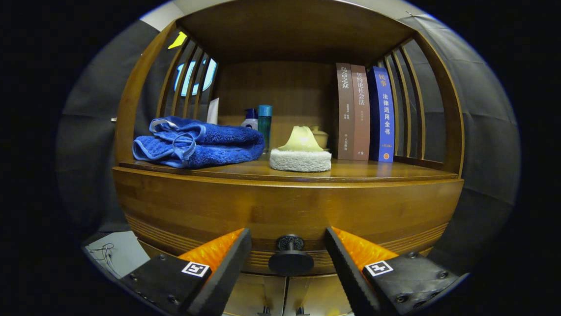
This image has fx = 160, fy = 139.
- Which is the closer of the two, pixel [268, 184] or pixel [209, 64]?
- Pixel [268, 184]
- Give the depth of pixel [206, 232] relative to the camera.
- About 14 centimeters
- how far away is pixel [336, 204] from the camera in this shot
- About 13 centimeters
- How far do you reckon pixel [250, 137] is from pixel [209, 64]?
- About 39 centimeters
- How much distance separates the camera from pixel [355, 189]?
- About 13 centimeters
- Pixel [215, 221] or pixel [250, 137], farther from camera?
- Pixel [250, 137]
